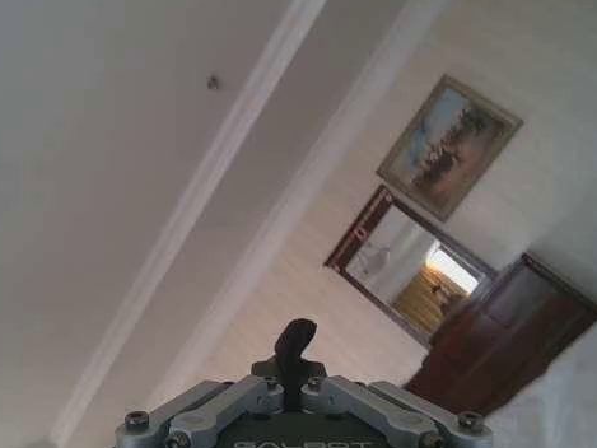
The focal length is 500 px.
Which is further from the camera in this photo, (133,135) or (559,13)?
(559,13)

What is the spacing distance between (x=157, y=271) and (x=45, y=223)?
1041 millimetres

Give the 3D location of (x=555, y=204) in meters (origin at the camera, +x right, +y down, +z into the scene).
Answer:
(1.598, -0.118, 3.236)

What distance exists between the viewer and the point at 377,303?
3666 mm

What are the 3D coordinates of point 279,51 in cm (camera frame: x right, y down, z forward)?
(-11.4, -99.3, 294.6)

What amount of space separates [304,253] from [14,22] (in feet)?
8.75

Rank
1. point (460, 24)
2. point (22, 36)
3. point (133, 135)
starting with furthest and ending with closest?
point (460, 24) → point (133, 135) → point (22, 36)

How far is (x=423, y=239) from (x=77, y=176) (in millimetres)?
2298

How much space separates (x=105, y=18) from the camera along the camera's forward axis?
200.8cm

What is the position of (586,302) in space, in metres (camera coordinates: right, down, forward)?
(1.528, 0.422, 2.740)

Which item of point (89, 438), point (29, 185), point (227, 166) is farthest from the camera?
point (89, 438)

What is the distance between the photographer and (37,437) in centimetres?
362.1

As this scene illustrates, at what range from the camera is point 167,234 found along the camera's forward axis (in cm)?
327.0

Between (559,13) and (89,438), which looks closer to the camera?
(559,13)

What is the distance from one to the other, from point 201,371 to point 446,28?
3374mm

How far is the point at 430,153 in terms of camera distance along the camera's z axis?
3565mm

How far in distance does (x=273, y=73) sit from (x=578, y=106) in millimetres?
1864

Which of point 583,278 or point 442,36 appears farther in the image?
point 442,36

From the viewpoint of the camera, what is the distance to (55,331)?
9.758ft

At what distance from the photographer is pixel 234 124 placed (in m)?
3.06

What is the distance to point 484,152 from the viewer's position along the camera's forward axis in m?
3.41

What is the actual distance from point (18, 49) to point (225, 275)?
2593mm

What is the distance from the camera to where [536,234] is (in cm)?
328.1
